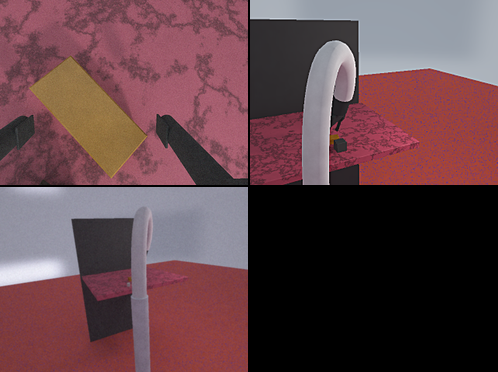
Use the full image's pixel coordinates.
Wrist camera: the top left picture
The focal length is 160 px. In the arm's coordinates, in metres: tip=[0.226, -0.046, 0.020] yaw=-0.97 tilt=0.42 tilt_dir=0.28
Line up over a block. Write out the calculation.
Block: at (90, 115)
Spot straight below the gripper: (95, 123)
Error right in the image ≈ -0.004 m
Error up in the image ≈ 0.006 m
Image right, in the arm's axes = (cos(yaw), sin(yaw)) = (cos(-0.97), sin(-0.97)) = (0.565, -0.825)
Image up, in the arm's axes = (-sin(yaw), cos(yaw)) = (0.825, 0.565)
Move = error right × image right + error up × image up = -0.004 × (0.565, -0.825) + 0.006 × (0.825, 0.565) = (0.003, 0.007) m
Target = tip + move = (0.226, -0.046) + (0.003, 0.007) = (0.229, -0.039) m
Length of the move = √(0.003² + 0.007²) = 0.008 m
Lined up to begin with (within 0.02 m)? 0.008 < 0.02, so yes
